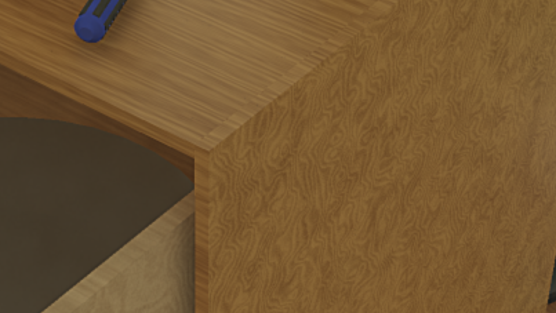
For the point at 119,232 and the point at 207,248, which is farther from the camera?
the point at 119,232
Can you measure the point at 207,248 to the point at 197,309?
roughly 3.3 centimetres
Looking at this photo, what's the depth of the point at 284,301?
roughly 70.9 centimetres
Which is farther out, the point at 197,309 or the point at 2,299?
the point at 2,299
